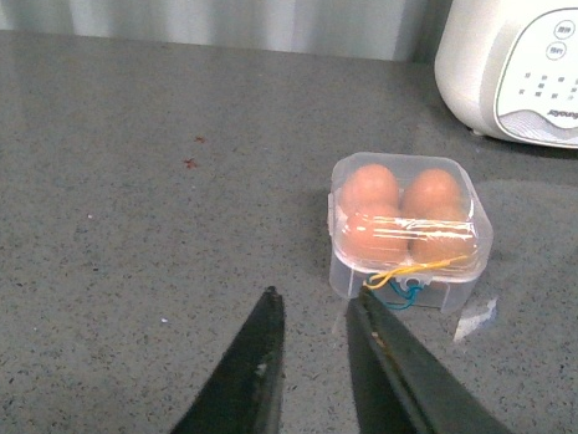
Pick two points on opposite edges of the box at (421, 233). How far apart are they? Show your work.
Actual size ≈ 10.0 cm
Endpoints: (328, 226), (491, 239)
Size in pixels = √((491 − 328)² + (239 − 226)²) = 164 px
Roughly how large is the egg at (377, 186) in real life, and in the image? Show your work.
Actual size ≈ 4.2 cm
Endpoints: (341, 192), (398, 183)
Size in pixels = √((398 − 341)² + (192 − 183)²) = 58 px
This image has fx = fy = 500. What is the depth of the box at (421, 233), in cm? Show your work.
Depth = focal length × actual size ÷ size in pixels = 500 × 10.0 ÷ 164 = 30.5 cm
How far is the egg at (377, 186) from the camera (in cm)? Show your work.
Depth = focal length × actual size ÷ size in pixels = 500 × 4.2 ÷ 58 = 36.2 cm
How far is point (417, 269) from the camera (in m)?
0.303
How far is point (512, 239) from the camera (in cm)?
40.1
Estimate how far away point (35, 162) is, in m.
0.446
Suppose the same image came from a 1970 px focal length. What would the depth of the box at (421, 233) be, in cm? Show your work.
Depth = focal length × actual size ÷ size in pixels = 1970 × 10.0 ÷ 164 = 120.1 cm
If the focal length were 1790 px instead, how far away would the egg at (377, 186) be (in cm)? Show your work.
Depth = focal length × actual size ÷ size in pixels = 1790 × 4.2 ÷ 58 = 129.6 cm
